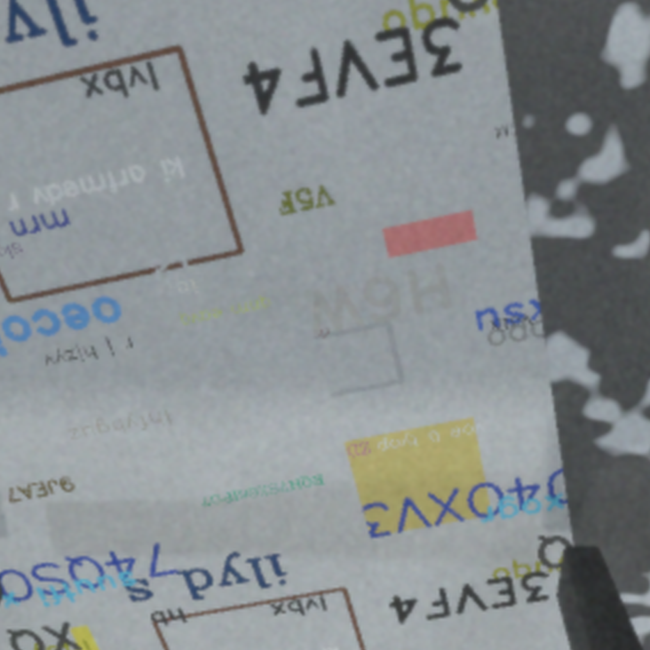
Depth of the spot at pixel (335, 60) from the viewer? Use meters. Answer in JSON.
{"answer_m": 0.120}

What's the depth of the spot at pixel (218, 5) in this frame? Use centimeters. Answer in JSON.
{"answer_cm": 11.7}

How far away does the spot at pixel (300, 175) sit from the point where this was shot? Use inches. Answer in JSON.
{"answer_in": 5.0}

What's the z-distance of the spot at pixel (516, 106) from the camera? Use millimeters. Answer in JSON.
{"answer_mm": 123}

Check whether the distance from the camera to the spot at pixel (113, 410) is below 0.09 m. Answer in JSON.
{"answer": false}

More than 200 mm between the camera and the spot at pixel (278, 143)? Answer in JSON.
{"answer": false}

